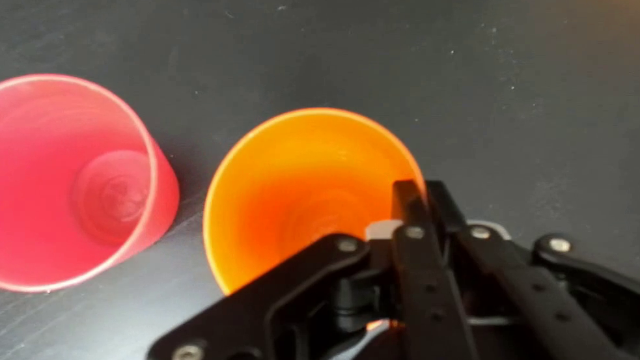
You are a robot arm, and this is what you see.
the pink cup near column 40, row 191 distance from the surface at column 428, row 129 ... 197 millimeters.
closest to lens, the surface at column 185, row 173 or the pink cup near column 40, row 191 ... The pink cup near column 40, row 191.
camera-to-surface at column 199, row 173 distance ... 256 millimeters.
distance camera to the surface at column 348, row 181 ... 210 millimeters.
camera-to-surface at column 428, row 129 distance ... 268 millimeters.
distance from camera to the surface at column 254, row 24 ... 268 millimeters.
